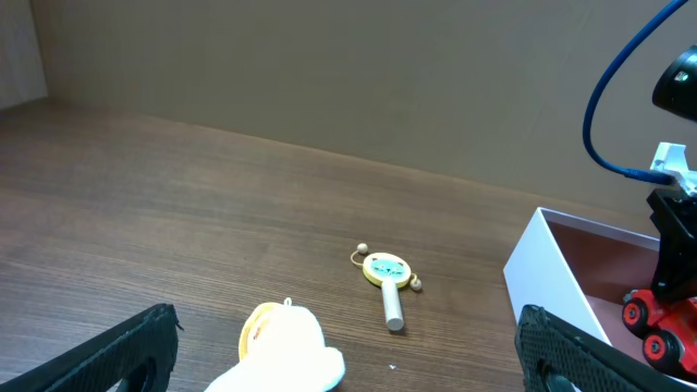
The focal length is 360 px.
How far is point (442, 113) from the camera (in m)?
0.577
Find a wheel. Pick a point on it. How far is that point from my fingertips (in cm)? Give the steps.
Where the fingertips would meet: pixel (347, 322), depth ≈ 9.5 cm
Wheel: pixel (635, 310), depth ≈ 35.1 cm
Ahead = object depth - fingertip depth = 35.1 - 9.5 = 25.6 cm
Right of the fingertips ≈ 28.7 cm
Down from the fingertips ≈ 8.1 cm
Distance = sqrt(ahead^2 + right^2 + down^2) = sqrt(25.6^2 + 28.7^2 + 8.1^2) = 39.3 cm
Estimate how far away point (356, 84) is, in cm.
56.4
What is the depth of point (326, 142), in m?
0.616
